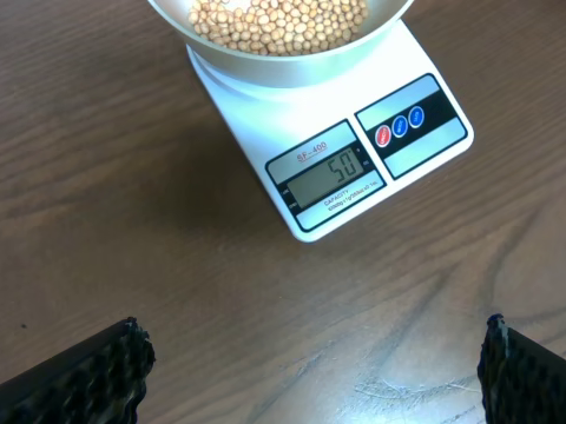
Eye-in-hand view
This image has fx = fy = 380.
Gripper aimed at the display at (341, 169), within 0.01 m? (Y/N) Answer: N
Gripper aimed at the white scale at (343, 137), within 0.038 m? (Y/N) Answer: Y
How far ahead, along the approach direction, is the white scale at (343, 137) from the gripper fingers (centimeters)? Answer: The approach depth from the fingertips to the white scale at (343, 137) is about 19.6 cm.
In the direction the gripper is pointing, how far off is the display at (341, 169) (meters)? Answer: Looking down the gripper's axis, the fingertips are behind the display at (341, 169) by 0.184 m.
